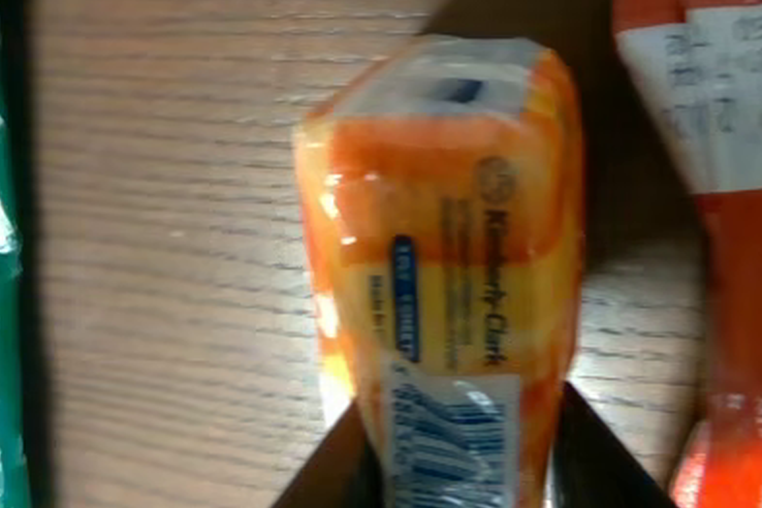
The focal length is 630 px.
Identify which of the barcode and the red snack bag @ 749,35 is closer to the gripper's fingertips.
the barcode
On screen, is the orange packet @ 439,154 positioned down or up compared with the red snack bag @ 749,35?
down
Seen from the wrist camera, is moving the orange packet toward the red snack bag @ 749,35 a move to the right or to the left?
right
